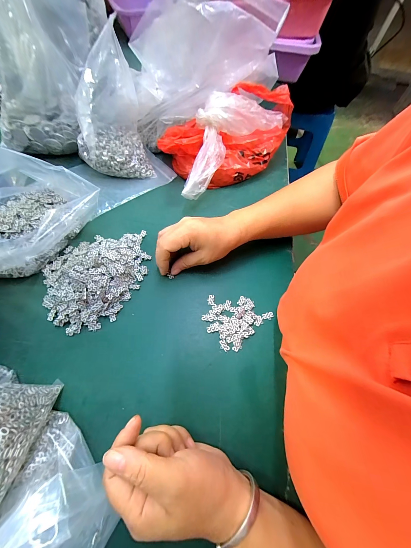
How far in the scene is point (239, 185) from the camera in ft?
1.404

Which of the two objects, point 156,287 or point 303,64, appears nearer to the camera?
point 156,287

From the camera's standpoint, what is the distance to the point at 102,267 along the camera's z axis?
11.91 inches

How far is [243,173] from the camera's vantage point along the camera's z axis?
0.409 m

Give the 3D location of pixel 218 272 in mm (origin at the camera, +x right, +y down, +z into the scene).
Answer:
(19, -2, 333)

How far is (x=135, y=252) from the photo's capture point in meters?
0.339

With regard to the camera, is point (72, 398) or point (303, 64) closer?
point (72, 398)

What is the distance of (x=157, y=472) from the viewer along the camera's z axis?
0.159 m

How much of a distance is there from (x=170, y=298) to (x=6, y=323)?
210mm

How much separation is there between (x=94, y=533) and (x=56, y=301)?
0.765 ft

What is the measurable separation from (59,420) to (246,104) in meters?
0.505

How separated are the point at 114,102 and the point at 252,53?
25.8 cm

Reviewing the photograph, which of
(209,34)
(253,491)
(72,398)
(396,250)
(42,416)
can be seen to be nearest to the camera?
(396,250)

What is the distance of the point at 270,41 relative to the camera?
31.0cm

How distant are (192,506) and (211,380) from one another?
0.387 feet

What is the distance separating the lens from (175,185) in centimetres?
42.7

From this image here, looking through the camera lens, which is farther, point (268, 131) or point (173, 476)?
point (268, 131)

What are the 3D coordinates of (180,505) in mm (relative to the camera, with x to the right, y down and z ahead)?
(-18, 159, 153)

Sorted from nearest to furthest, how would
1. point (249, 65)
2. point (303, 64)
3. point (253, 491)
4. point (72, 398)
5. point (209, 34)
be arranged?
point (253, 491)
point (72, 398)
point (209, 34)
point (249, 65)
point (303, 64)

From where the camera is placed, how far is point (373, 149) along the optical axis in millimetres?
231

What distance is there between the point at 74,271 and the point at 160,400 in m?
0.194

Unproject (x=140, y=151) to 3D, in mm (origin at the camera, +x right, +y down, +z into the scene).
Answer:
(-125, -235, 424)

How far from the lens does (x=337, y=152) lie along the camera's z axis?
158.2 cm
